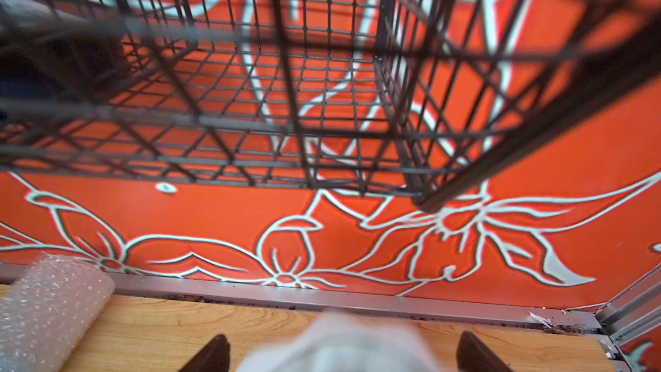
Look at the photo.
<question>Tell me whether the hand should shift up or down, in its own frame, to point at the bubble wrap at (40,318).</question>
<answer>down</answer>
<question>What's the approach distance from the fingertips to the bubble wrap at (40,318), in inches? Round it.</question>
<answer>~4 inches</answer>
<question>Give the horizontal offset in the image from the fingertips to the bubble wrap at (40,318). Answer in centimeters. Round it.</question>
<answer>28 centimeters left</answer>
